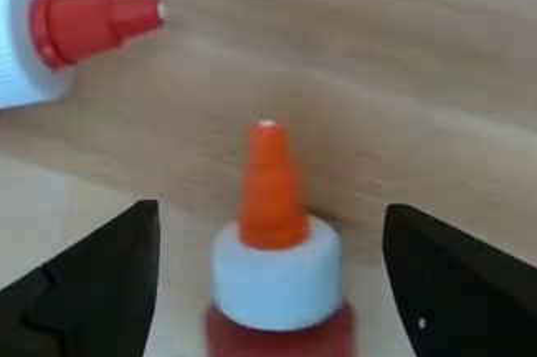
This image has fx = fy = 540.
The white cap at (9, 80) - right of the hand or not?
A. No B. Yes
A

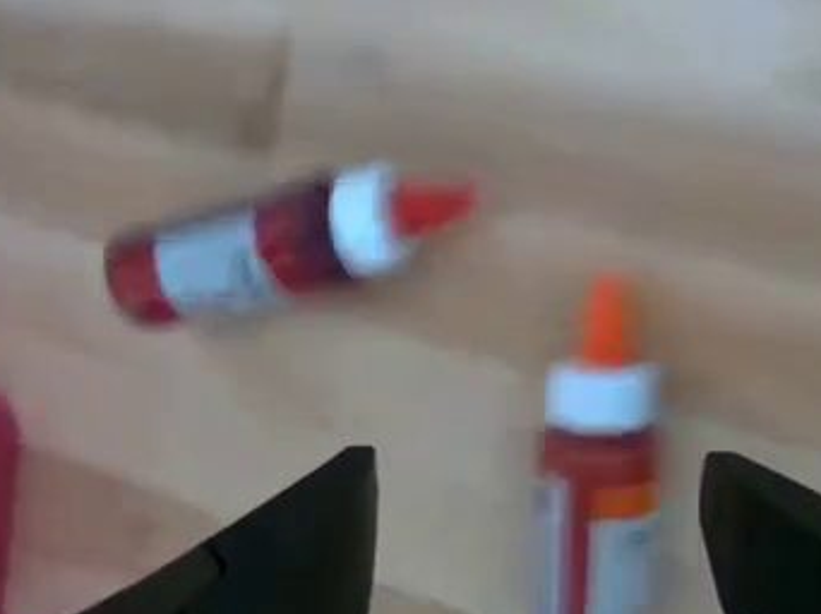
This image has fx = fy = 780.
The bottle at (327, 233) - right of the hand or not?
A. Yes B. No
B

